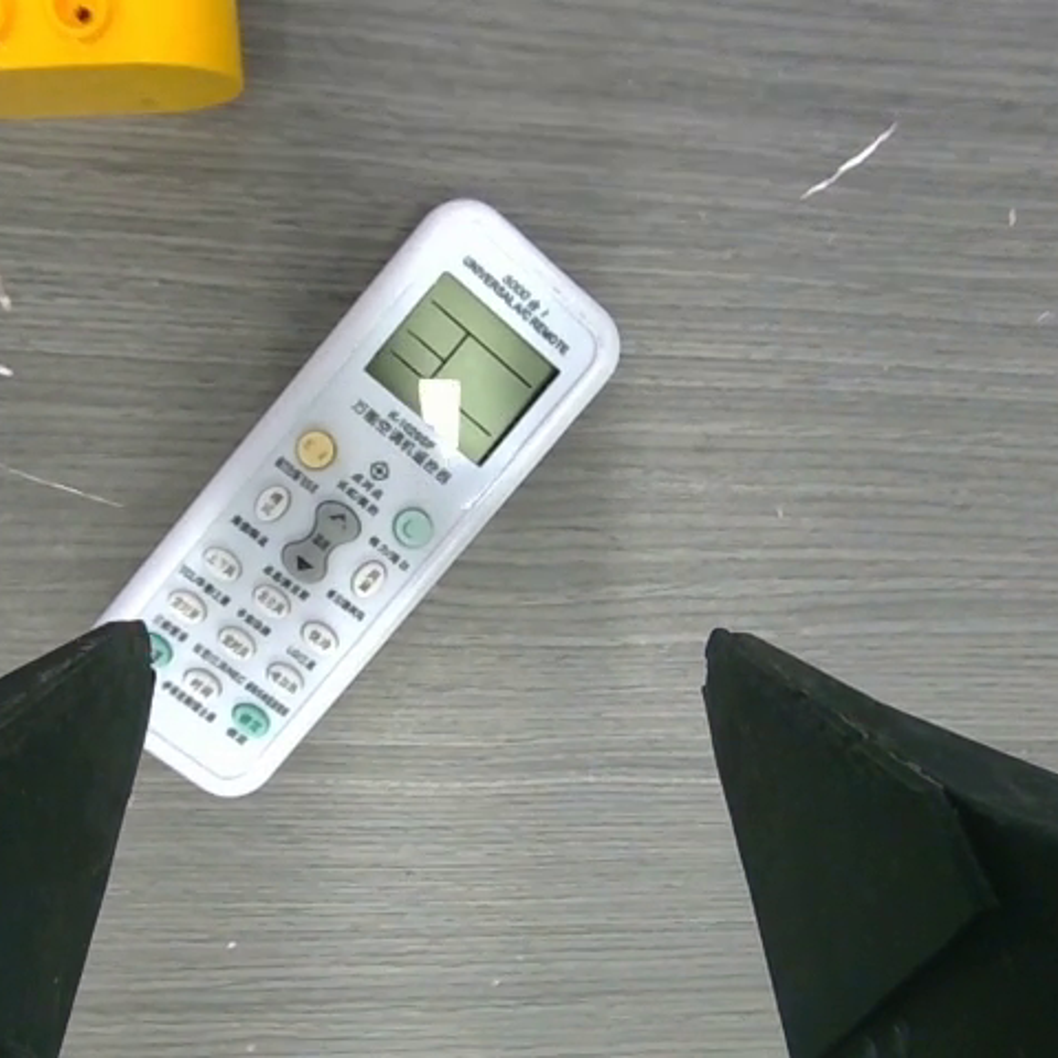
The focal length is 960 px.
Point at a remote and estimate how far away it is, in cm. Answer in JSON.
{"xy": [459, 369], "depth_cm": 19.1}
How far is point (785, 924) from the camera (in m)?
0.115
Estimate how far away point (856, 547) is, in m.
0.231
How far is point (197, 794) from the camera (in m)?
0.226
